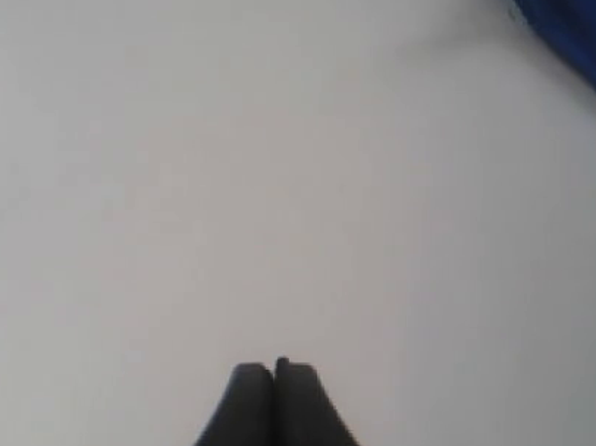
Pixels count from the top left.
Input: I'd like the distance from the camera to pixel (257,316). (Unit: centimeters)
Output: Approximately 27.4 cm.
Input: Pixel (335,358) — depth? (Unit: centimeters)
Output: It's about 27.2 cm away.
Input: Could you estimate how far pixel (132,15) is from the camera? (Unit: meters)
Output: Pixel (132,15) sits about 0.306 m away.
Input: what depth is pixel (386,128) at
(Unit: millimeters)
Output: Somewhere near 302 mm.
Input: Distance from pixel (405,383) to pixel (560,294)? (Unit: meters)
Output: They're about 0.071 m apart.
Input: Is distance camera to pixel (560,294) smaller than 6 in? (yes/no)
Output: No
